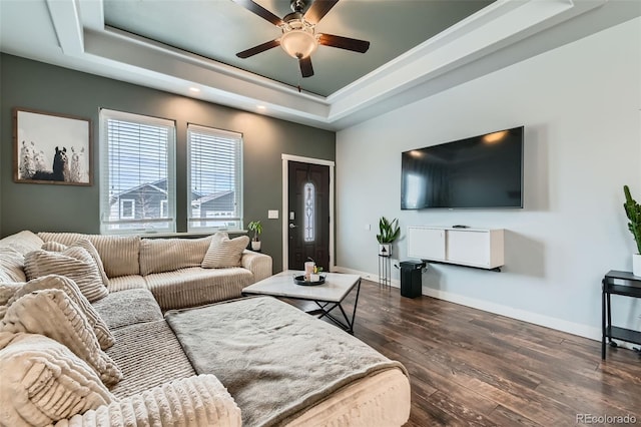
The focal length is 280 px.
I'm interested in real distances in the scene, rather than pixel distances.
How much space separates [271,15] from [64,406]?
2528mm

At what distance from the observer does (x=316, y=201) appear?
5.42 m

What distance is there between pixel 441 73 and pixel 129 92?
386 cm

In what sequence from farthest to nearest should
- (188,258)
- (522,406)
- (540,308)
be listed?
(188,258) > (540,308) > (522,406)

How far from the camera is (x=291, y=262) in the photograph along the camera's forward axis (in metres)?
5.06

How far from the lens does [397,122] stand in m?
4.48

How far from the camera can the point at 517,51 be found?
292cm

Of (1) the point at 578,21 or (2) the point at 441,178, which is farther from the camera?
(2) the point at 441,178

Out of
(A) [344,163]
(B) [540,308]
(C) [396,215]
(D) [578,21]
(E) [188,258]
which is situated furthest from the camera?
(A) [344,163]

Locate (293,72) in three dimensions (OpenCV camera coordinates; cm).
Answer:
(-36, -192, 384)

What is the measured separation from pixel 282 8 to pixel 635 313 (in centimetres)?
416

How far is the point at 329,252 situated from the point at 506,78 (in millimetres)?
3834

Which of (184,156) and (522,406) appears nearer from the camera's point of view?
(522,406)

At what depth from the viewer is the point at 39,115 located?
310cm

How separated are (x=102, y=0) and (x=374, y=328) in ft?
12.9

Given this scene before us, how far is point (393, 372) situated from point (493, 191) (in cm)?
279

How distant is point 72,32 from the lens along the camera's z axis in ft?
8.30

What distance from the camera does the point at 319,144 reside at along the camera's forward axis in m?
5.46

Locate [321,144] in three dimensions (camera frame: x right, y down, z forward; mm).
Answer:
(10, -1330, 5473)

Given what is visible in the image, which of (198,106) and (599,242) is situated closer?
(599,242)

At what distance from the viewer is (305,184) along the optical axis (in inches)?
208

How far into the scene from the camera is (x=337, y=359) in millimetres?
1232

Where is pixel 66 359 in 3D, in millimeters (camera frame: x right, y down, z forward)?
(-733, 421, 815)
